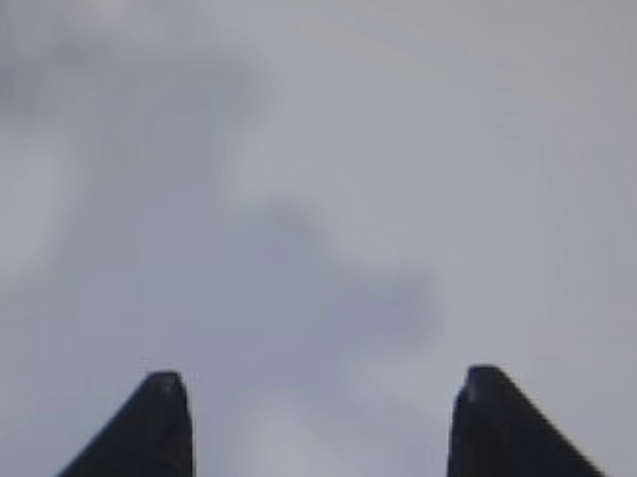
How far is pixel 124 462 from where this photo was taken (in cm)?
9.3

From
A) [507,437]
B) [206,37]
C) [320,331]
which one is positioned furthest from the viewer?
[206,37]

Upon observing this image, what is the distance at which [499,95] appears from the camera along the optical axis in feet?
1.15

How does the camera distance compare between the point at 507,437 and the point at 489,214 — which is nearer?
the point at 507,437

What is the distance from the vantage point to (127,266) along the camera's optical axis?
12.93 inches

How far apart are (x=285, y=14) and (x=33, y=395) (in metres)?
0.16

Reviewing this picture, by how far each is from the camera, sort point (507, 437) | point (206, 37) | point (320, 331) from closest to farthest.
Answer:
point (507, 437) < point (320, 331) < point (206, 37)

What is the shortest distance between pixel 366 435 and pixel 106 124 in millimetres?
144

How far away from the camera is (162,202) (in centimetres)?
33.5

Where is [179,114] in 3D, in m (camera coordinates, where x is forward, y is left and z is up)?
(0.344, 0.051, 0.045)

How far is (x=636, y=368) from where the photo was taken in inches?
12.88

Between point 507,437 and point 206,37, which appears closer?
point 507,437

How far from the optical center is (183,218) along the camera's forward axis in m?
0.33

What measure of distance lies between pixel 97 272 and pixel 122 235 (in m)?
0.01

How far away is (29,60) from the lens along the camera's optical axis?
347 millimetres

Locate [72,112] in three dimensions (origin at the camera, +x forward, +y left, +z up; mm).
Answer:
(342, 89, 46)

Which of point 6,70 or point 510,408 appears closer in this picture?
point 510,408

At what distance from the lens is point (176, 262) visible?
1.081ft

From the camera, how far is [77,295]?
32.5 cm

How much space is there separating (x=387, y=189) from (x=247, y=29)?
8.1 cm

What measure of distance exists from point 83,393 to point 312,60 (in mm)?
144

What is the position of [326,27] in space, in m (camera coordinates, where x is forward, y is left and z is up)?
(0.355, -0.003, 0.080)

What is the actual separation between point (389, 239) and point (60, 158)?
0.396 ft
